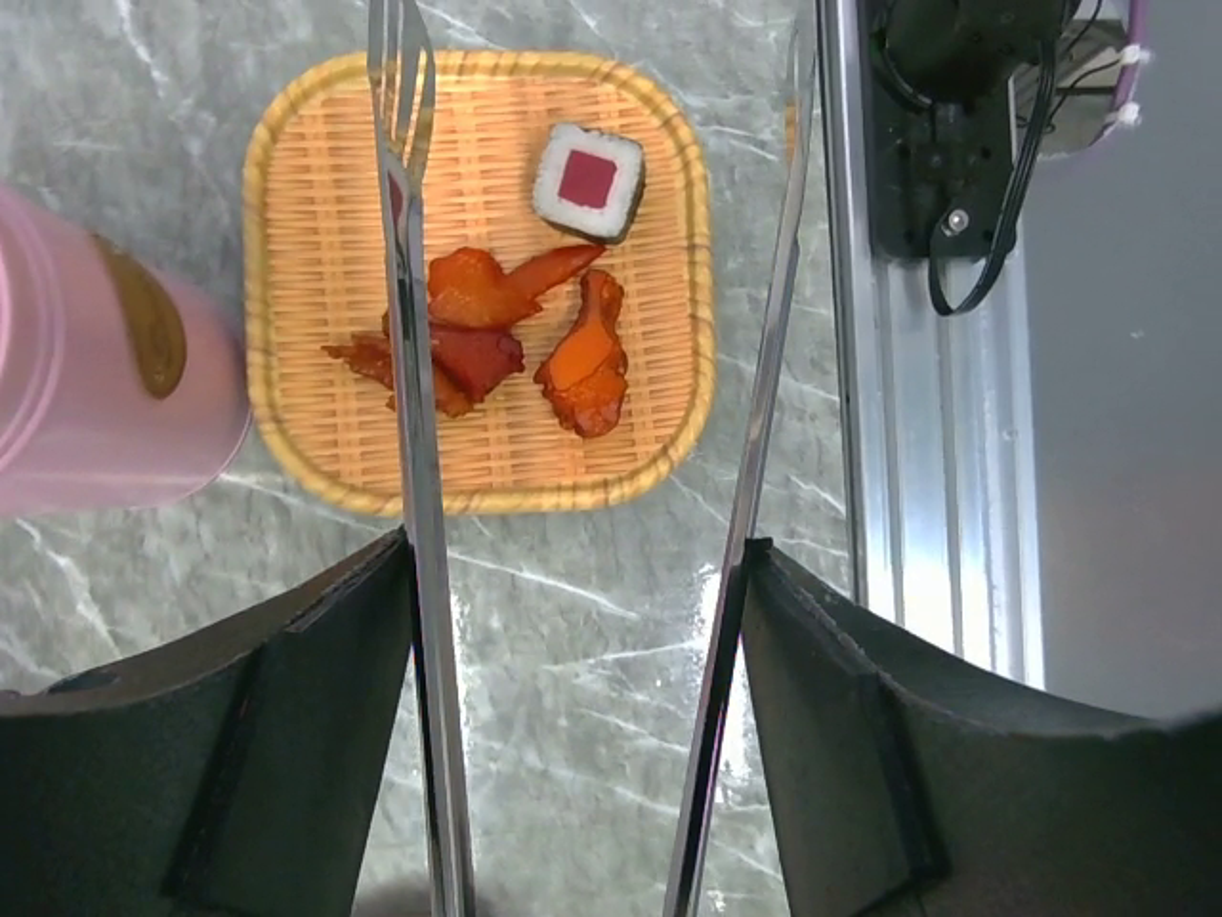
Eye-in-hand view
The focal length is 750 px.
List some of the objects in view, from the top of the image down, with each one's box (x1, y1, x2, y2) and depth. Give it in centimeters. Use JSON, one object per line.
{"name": "woven bamboo tray", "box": [244, 52, 716, 516], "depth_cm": 32.3}
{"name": "sushi roll", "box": [533, 122, 645, 245], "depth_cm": 31.3}
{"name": "pink container", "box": [0, 185, 250, 516], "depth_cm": 23.4}
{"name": "fried chicken piece", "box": [508, 245, 605, 300], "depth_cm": 33.1}
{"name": "fried chicken piece", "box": [428, 248, 540, 329], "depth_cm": 32.1}
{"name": "fried chicken piece", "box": [535, 269, 628, 439], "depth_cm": 31.0}
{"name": "fried chicken piece", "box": [430, 323, 525, 403], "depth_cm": 31.7}
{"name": "fried chicken piece", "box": [323, 332, 474, 418], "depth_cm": 31.9}

